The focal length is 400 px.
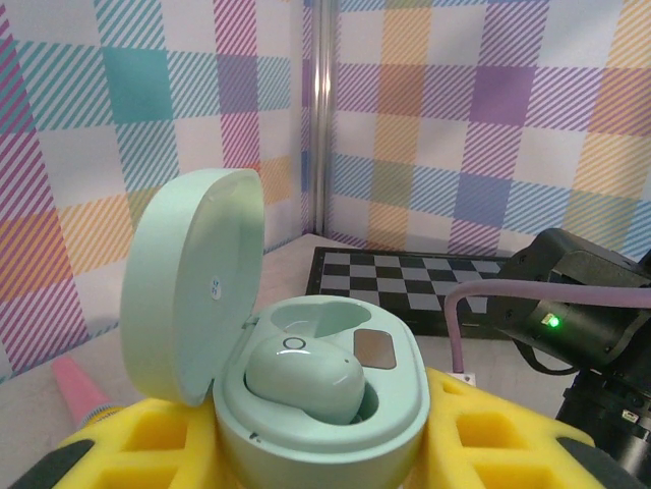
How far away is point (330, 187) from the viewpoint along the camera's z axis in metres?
0.885

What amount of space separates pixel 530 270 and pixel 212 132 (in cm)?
52.1

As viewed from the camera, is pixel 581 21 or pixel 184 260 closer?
pixel 184 260

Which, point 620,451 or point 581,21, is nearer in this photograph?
point 620,451

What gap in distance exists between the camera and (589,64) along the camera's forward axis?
1.860 feet

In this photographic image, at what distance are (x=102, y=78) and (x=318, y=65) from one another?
0.427 meters

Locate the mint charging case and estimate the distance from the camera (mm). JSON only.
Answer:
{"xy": [315, 465], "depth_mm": 55}

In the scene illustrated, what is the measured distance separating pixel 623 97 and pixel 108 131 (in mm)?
696

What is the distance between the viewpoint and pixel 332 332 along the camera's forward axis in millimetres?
102

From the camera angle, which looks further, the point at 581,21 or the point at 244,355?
the point at 581,21

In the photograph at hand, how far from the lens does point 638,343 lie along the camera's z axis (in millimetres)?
227

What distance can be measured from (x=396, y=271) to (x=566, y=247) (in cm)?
39.6

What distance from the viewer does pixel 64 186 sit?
1.517ft

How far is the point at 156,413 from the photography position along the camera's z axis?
6.5cm

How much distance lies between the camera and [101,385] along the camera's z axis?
1.422 feet

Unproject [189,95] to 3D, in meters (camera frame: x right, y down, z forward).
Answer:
(-0.188, -0.217, 0.573)

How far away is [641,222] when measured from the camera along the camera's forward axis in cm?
58.8

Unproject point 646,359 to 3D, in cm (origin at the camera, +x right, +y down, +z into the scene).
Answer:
(18.5, 6.4, 22.4)
